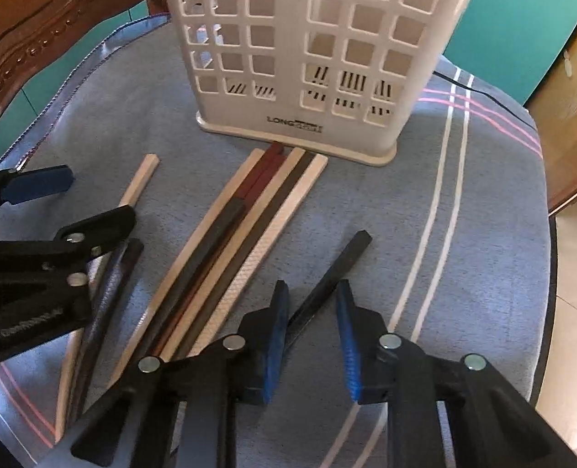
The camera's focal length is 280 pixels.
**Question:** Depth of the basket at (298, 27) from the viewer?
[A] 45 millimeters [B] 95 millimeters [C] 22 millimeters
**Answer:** [B] 95 millimeters

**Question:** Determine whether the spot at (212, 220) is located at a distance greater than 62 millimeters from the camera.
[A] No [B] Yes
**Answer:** [B] Yes

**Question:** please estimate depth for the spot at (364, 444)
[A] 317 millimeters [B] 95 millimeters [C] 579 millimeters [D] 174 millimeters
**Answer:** [B] 95 millimeters

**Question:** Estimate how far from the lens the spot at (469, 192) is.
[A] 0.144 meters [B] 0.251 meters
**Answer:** [A] 0.144 meters

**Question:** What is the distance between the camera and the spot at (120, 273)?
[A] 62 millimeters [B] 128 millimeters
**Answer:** [B] 128 millimeters

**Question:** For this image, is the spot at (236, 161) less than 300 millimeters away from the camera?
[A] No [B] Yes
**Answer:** [B] Yes

